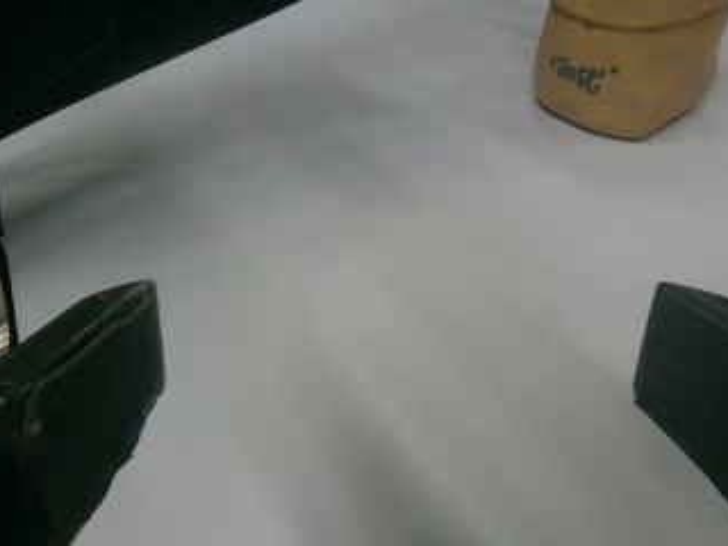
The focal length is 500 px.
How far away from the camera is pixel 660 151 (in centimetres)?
24.7

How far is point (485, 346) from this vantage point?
7.59 inches

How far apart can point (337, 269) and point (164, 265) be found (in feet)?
0.328

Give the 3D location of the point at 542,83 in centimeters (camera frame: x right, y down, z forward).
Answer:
(9.9, -10.5, 27.6)

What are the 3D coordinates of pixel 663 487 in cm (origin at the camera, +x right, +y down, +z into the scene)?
(8.9, 6.4, 14.9)

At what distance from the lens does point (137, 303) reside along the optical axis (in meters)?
0.079

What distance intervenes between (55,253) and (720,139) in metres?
0.367

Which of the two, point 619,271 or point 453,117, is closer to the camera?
point 619,271

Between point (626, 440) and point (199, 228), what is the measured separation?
0.753 ft

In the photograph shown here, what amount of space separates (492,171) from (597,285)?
0.289 feet

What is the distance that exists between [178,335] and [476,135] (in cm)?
19.5

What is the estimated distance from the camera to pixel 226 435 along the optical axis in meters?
0.189

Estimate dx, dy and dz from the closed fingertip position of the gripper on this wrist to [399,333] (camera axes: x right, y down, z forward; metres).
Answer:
(0.009, 0.018, 0.092)

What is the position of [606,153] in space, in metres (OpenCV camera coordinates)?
(0.123, -0.061, 0.254)

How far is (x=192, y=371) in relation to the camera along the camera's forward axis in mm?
213

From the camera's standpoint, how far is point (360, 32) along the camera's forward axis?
1.368 feet

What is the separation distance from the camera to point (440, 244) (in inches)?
9.23

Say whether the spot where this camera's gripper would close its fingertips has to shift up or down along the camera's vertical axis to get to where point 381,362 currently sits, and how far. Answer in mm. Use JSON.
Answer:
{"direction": "down", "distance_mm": 29}

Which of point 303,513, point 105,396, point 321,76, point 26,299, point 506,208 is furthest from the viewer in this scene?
point 321,76

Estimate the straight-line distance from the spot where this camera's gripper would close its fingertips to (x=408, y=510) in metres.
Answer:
0.084

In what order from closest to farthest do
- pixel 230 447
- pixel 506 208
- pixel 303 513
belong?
pixel 303 513 → pixel 230 447 → pixel 506 208

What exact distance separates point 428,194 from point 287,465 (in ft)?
0.495

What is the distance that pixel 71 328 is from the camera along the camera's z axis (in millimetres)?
69

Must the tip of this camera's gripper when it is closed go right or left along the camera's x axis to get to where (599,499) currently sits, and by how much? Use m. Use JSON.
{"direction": "right", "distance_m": 0.066}

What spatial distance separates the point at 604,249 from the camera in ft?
0.700

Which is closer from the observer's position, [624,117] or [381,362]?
[381,362]

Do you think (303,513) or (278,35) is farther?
(278,35)
